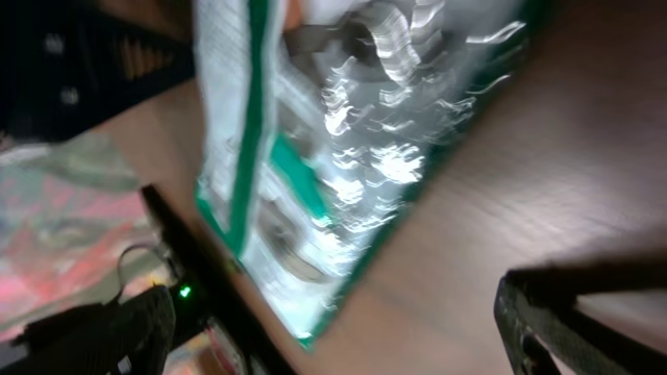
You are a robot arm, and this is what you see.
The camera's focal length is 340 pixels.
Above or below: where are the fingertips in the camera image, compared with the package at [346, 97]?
The fingertips appear below the package at [346, 97] in the camera image.
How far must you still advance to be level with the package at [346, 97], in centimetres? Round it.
Estimated 4 centimetres.
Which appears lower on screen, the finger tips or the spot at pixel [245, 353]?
The spot at pixel [245, 353] is lower in the shot.
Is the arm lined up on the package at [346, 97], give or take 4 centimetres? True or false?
False.
